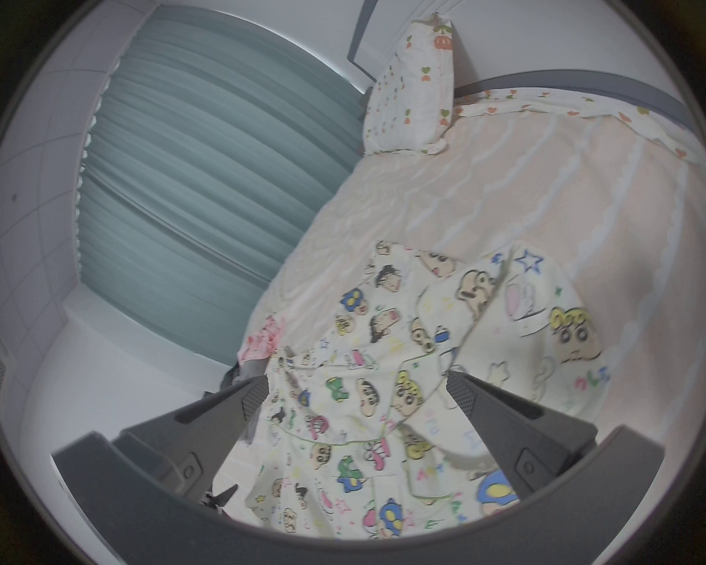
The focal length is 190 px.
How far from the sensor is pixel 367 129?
745 millimetres

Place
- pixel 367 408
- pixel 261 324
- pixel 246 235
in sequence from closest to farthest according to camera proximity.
pixel 367 408 < pixel 261 324 < pixel 246 235

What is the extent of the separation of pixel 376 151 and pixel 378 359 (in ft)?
2.885

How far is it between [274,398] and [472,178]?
62.1cm

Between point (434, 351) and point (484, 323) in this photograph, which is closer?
point (484, 323)

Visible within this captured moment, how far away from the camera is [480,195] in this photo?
0.737ft

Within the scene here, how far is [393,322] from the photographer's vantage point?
244 millimetres

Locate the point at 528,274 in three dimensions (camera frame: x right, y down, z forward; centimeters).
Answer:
(15.6, -0.8, 13.1)

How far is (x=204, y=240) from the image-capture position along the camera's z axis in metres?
1.334

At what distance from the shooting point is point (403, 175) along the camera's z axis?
443 mm

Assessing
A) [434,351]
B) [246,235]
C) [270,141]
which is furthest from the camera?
[246,235]

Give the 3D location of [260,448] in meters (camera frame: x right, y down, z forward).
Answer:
(-0.247, 0.445, 0.377)

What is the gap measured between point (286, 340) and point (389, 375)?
429 mm

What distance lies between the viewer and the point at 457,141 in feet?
1.078

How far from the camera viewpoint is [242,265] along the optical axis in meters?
1.529

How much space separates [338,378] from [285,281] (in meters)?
0.817

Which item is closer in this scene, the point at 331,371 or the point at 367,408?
the point at 367,408

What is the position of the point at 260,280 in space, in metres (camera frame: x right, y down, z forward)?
(-0.847, -0.019, 1.659)

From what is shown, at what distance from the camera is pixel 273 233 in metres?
1.455

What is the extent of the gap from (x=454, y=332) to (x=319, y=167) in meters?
1.440

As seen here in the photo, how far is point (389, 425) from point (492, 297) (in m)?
0.169

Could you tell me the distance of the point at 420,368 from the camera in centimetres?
18.5

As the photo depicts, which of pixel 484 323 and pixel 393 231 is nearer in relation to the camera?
pixel 484 323
